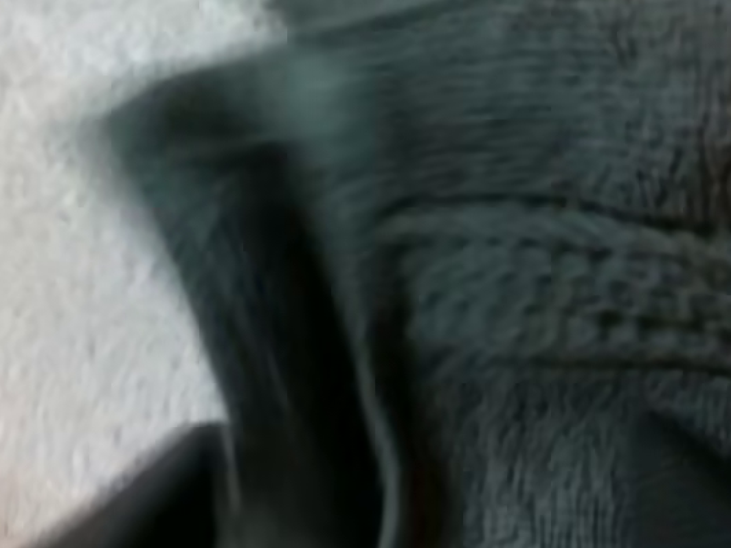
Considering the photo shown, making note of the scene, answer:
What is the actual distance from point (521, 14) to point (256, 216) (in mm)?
58

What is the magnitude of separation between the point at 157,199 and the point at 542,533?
9.2 centimetres

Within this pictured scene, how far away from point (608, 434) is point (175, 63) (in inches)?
3.73

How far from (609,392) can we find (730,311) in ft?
0.07

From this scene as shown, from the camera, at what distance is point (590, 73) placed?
0.12m

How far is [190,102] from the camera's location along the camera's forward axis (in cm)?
14.9

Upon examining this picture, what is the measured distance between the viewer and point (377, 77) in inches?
5.32

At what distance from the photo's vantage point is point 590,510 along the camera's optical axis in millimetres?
136

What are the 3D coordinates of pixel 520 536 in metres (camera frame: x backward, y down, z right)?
(-0.147, 0.046, 0.027)

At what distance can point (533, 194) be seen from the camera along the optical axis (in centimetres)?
13.0

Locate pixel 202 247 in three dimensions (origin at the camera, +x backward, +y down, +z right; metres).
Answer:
(-0.155, -0.005, -0.030)

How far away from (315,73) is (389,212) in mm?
26

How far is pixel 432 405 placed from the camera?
14.7cm

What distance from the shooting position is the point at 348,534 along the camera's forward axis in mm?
158

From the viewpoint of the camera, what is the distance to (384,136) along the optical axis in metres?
0.14

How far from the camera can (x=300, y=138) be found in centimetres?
14.4

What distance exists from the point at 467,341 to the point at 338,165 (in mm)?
37

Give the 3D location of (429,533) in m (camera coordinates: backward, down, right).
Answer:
(-0.155, 0.048, 0.012)
